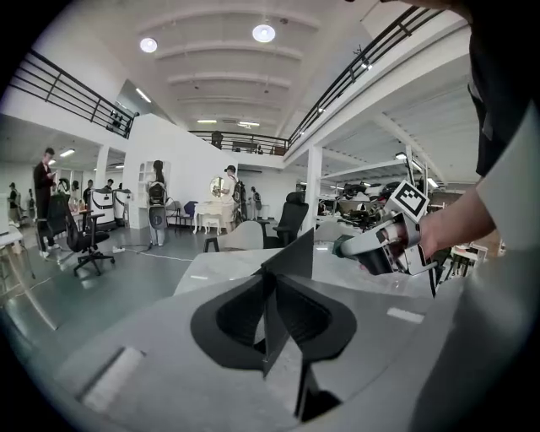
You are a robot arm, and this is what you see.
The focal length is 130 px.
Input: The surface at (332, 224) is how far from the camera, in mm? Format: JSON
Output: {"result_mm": 1592}
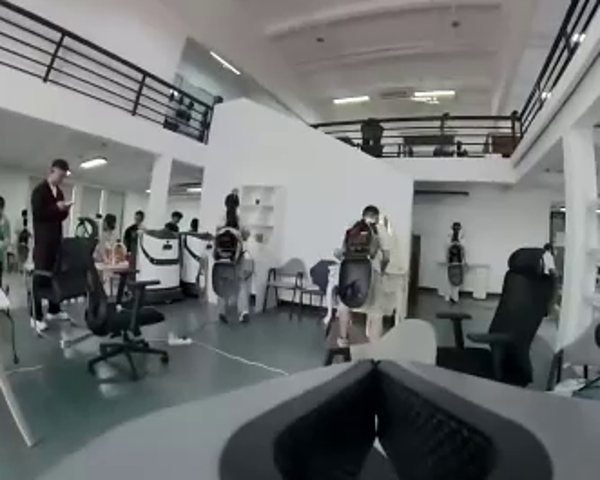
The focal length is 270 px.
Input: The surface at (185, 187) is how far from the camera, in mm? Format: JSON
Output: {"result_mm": 7776}
